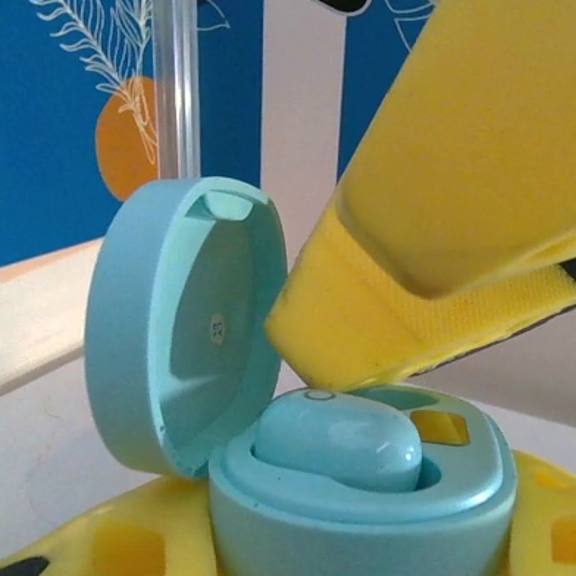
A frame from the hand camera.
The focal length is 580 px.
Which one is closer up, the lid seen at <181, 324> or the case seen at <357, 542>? case
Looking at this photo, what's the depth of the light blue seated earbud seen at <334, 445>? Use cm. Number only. 6.7
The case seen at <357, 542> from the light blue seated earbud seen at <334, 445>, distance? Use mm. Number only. 13
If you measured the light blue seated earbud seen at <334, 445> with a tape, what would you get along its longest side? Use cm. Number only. 2.0
